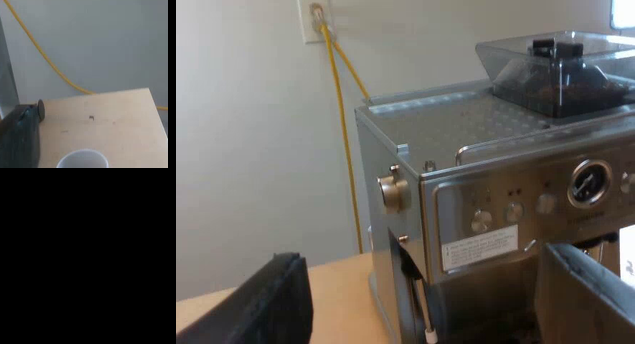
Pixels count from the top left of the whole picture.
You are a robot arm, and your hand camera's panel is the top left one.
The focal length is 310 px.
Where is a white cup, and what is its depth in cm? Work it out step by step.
Location: (82, 159)
Endpoints: (62, 158), (106, 158)
Size in pixels = 106 − 62 = 44 px
Physical size ≈ 6.9 cm
Distance = focal length × physical size / size in pixels = 310 × 6.9 / 44 = 48.6 cm
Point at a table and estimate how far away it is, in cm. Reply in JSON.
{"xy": [115, 112], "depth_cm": 75.5}
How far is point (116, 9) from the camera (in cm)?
126.8
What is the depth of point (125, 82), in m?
1.40
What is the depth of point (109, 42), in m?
1.32
